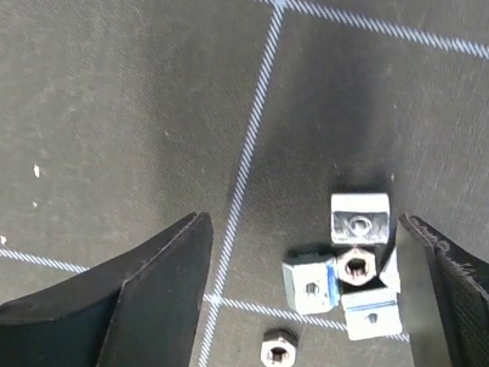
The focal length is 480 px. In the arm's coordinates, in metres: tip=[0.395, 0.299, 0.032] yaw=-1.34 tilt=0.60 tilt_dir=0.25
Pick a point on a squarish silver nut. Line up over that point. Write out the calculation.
Squarish silver nut: pixel (279, 345)
Going straight down, the gripper lands at: (302, 209)
Gap right in the picture ≈ -0.009 m
Gap up in the picture ≈ -0.052 m
Picture right, in the arm's axes = (cos(yaw), sin(yaw)) = (cos(-1.34), sin(-1.34)) = (0.229, -0.973)
Picture up, in the arm's axes = (-sin(yaw), cos(yaw)) = (0.973, 0.229)
Move = gap right × picture right + gap up × picture up = -0.009 × (0.229, -0.973) + (-0.052) × (0.973, 0.229) = (-0.053, -0.003) m
Goal = tip + move = (0.395, 0.299) + (-0.053, -0.003) = (0.342, 0.296) m
Distance to move = √((-0.053)² + (-0.003)²) = 0.053 m
Lined up before moving (within 0.02 m)? 0.053 ≥ 0.02, so no
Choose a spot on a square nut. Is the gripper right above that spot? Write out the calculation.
Square nut: pixel (358, 214)
Going straight down, the gripper lands at: (302, 209)
Gap right in the picture ≈ 0.018 m
Gap up in the picture ≈ 0.000 m
Picture right, in the arm's axes = (cos(yaw), sin(yaw)) = (cos(-1.34), sin(-1.34)) = (0.229, -0.973)
Picture up, in the arm's axes = (-sin(yaw), cos(yaw)) = (0.973, 0.229)
Move = gap right × picture right + gap up × picture up = 0.018 × (0.229, -0.973) + 0.000 × (0.973, 0.229) = (0.004, -0.018) m
Goal = tip + move = (0.395, 0.299) + (0.004, -0.018) = (0.399, 0.281) m
Distance to move = √(0.004² + (-0.018)²) = 0.018 m
Lined up (within 0.02 m)? 0.018 < 0.02, so yes
